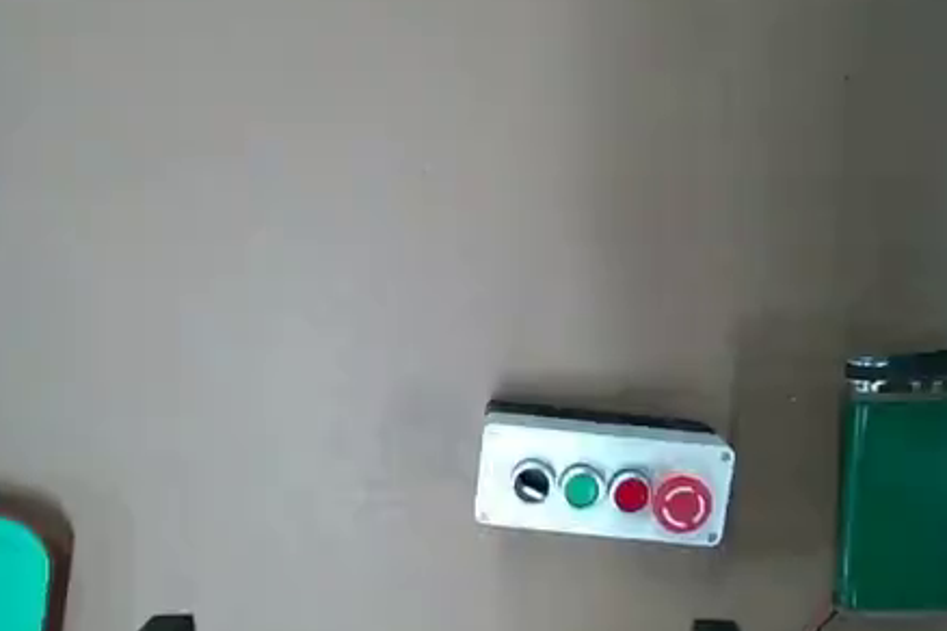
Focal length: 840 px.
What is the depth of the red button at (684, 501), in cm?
55.5
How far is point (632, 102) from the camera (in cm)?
58.3
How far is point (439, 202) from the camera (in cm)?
59.6
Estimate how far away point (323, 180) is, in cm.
59.3
